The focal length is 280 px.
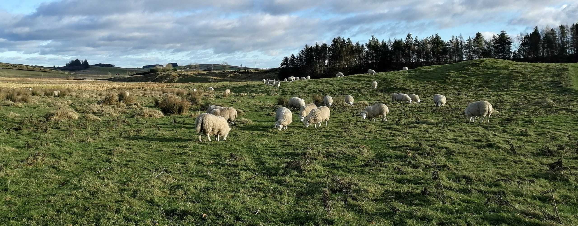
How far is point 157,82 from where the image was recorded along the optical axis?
77.5 meters

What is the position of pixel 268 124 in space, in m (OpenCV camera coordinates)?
(-1.16, 0.64, 15.73)

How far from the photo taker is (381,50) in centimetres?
7031

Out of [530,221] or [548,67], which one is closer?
[530,221]

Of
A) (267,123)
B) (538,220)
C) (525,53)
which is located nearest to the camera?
(538,220)

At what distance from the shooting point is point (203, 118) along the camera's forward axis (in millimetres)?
11102

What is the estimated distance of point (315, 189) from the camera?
671 centimetres

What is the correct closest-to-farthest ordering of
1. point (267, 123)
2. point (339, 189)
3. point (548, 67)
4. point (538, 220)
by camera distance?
point (538, 220), point (339, 189), point (267, 123), point (548, 67)

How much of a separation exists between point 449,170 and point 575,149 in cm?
546

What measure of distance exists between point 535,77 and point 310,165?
126 feet

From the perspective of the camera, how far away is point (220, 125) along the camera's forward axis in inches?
455

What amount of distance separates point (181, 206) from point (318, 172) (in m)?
3.79

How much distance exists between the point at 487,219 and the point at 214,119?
9.33m

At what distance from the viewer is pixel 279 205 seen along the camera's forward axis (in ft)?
19.3

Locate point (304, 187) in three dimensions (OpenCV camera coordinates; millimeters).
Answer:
(390, 1839, 6891)

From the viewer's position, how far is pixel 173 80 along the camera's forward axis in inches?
3113

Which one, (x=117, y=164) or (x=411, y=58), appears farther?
(x=411, y=58)

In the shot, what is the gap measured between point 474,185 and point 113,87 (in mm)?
45603

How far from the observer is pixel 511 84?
103 ft

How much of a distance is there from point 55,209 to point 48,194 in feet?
3.12

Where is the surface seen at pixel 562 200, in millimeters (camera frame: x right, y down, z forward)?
(5754, 1846, 5832)

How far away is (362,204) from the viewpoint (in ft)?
19.4

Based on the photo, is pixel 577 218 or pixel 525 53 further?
pixel 525 53
